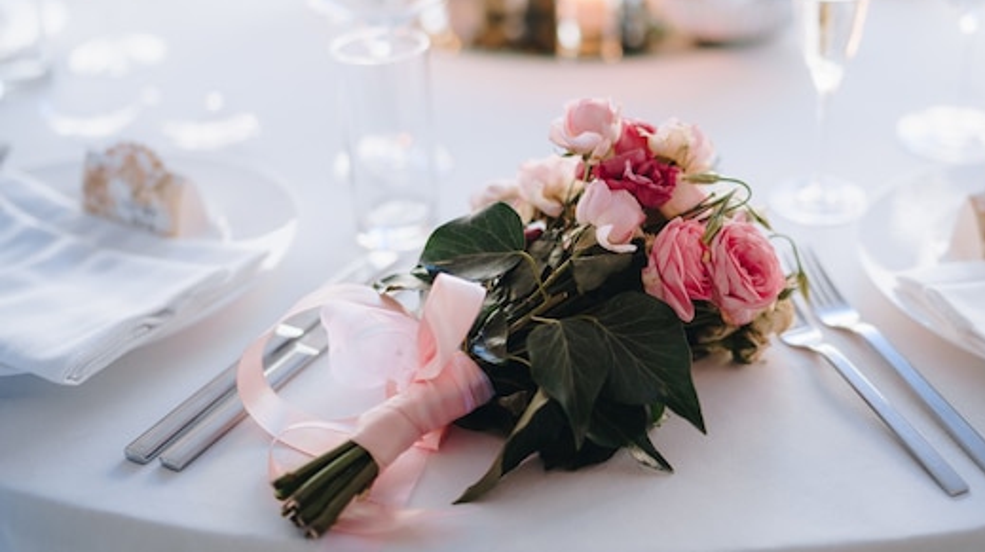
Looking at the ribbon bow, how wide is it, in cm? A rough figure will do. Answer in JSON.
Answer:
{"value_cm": 12}
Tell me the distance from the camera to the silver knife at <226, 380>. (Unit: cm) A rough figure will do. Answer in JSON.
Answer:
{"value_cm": 90}
